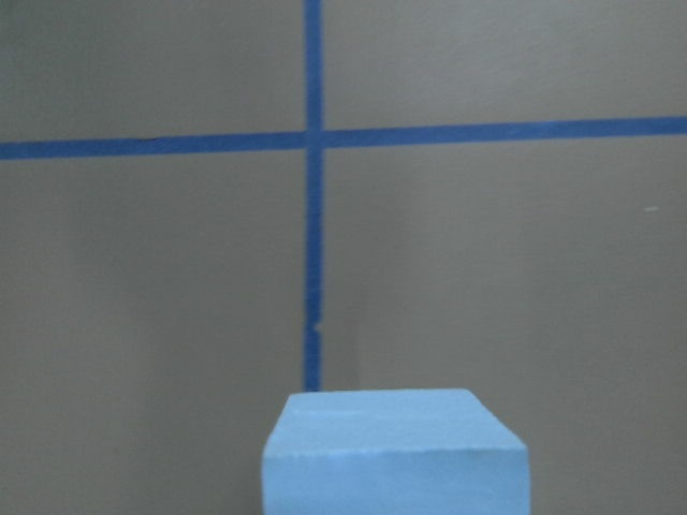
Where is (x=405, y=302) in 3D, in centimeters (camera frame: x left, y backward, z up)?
(-3.2, -25.6, -2.4)

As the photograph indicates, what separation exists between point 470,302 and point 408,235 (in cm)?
4.7

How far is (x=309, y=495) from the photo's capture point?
0.129 meters

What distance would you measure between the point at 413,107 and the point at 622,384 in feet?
0.582

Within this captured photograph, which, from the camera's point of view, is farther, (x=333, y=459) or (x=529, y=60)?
(x=529, y=60)

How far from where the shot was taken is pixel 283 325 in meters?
0.258

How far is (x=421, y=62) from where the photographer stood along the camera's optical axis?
0.260 meters

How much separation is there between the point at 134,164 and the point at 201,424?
0.464 feet

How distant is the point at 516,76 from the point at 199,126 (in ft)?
0.555

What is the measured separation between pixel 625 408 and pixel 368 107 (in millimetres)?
202

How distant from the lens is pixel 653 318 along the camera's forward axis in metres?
0.251

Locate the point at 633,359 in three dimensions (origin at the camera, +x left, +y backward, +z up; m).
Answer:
(-0.147, -0.251, -0.053)

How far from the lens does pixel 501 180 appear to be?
0.256 meters

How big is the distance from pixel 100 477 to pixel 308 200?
182 mm

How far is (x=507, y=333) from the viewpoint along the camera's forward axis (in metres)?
0.253

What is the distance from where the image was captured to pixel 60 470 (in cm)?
26.0

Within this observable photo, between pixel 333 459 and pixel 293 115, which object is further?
pixel 293 115

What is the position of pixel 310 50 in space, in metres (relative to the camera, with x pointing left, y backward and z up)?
(0.017, -0.262, 0.109)

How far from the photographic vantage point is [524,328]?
253 millimetres

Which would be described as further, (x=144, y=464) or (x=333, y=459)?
(x=144, y=464)

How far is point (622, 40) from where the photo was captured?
10.11 inches
